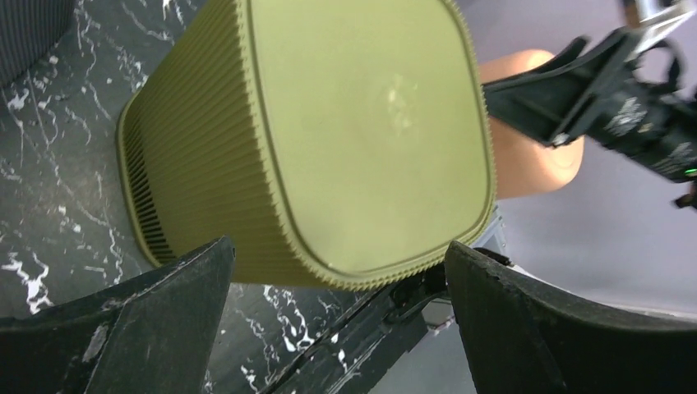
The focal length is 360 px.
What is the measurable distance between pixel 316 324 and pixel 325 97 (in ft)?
1.32

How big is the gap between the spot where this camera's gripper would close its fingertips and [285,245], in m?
0.04

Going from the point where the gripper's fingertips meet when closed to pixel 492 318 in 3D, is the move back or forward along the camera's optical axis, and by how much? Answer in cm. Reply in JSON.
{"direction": "back", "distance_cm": 4.9}

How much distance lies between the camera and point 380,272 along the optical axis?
0.20 m

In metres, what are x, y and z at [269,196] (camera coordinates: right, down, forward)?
(-0.034, -0.002, 0.168)

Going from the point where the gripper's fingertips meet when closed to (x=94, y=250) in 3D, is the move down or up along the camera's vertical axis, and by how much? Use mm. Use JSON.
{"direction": "down", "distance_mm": 33}

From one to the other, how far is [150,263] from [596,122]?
1.524 feet

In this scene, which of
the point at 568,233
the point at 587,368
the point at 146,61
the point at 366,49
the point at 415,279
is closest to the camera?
the point at 587,368

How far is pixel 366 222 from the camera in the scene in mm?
198

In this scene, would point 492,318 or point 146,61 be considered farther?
point 146,61

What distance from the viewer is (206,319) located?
12.0 centimetres

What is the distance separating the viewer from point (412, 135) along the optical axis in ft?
0.75

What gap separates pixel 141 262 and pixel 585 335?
42.1 centimetres

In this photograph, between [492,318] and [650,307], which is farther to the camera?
[650,307]

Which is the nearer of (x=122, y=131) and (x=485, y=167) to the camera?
(x=485, y=167)

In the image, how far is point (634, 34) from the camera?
259 mm

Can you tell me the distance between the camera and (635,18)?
297mm

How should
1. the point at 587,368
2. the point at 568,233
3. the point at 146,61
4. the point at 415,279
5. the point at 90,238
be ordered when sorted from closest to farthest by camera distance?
the point at 587,368 < the point at 90,238 < the point at 146,61 < the point at 415,279 < the point at 568,233

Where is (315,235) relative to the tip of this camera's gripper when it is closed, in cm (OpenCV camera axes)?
(-1.1, -0.1, 2.8)

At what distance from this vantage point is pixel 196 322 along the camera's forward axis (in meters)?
0.11

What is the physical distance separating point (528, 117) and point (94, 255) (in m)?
0.44

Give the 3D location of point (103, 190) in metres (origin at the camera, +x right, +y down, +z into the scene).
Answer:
(-0.253, -0.011, 0.373)

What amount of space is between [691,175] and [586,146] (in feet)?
1.23

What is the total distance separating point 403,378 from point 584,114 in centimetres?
50.6

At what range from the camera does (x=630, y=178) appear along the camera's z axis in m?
0.62

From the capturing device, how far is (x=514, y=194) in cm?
52.3

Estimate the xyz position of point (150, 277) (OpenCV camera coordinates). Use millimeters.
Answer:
(-54, 22, 99)
